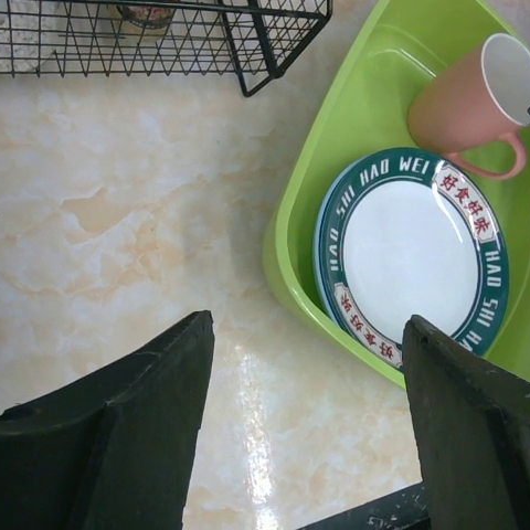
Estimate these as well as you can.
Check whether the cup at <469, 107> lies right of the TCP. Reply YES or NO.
YES.
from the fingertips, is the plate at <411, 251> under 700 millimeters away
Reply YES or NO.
YES.
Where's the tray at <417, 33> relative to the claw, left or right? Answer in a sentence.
The tray at <417, 33> lies to the gripper's right.
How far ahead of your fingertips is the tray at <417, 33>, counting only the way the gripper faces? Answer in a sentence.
The along-axis distance from the fingertips to the tray at <417, 33> works out to 40.4 centimeters.
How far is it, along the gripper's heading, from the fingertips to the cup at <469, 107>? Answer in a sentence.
The forward offset of the cup at <469, 107> from the gripper's fingertips along the gripper's pointing direction is 27.7 centimeters.
